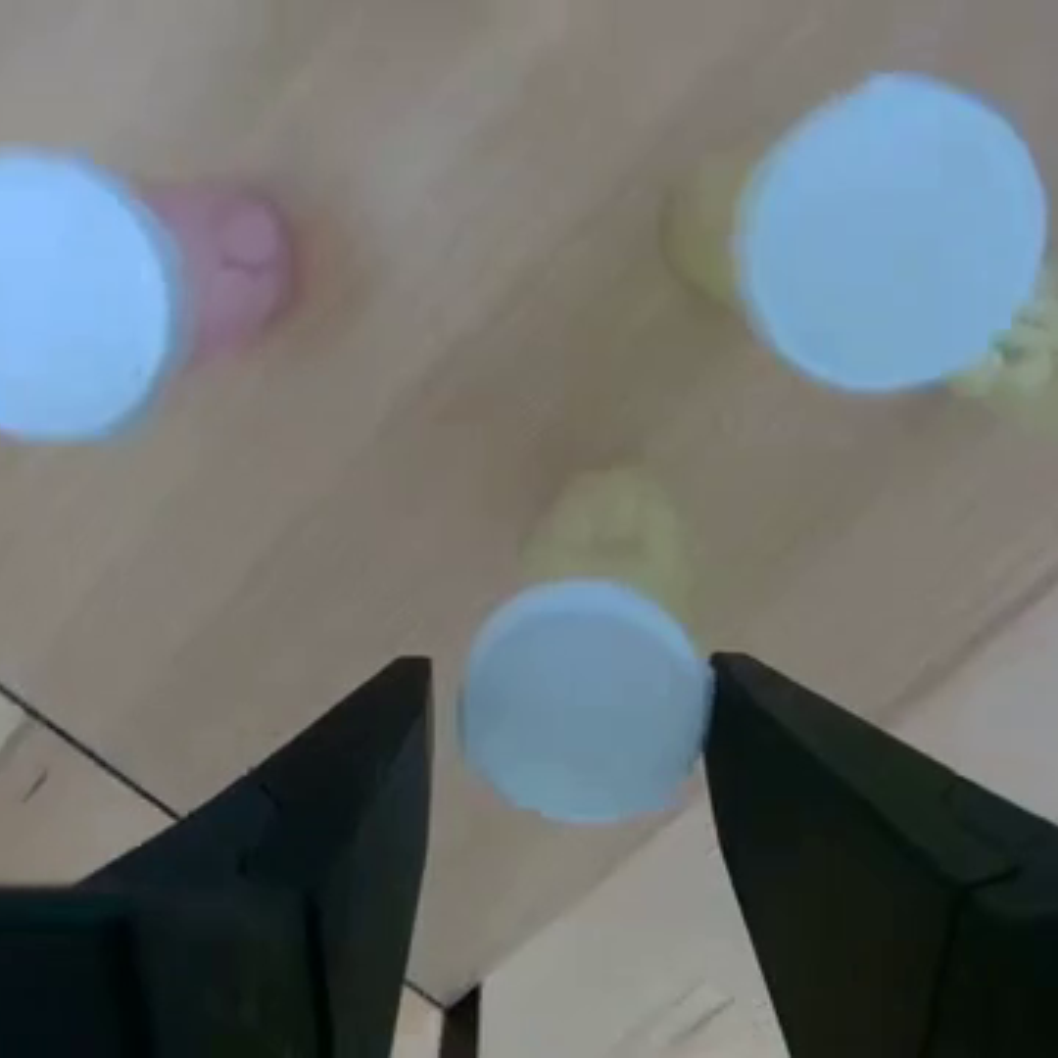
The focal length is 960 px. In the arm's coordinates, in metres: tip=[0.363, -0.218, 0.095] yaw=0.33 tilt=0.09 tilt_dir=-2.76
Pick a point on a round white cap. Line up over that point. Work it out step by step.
Round white cap: pixel (583, 703)
Where the gripper would land: (577, 700)
Gap right in the picture ~ 0.000 m
Gap up in the picture ~ 0.006 m
Picture right, in the arm's axes = (cos(yaw), sin(yaw)) = (cos(0.33), sin(0.33)) = (0.946, 0.324)
Picture up, in the arm's axes = (-sin(yaw), cos(yaw)) = (-0.324, 0.946)
Move = gap right * picture right + gap up * picture up = 0.000 * (0.946, 0.324) + 0.006 * (-0.324, 0.946) = (-0.002, 0.006) m
Target = tip + move = (0.363, -0.218) + (-0.002, 0.006) = (0.361, -0.212) m
Distance to move = sqrt((-0.002)**2 + 0.006**2) = 0.006 m
Lined up before the move (within 0.02 m)? 0.006 < 0.02, so yes
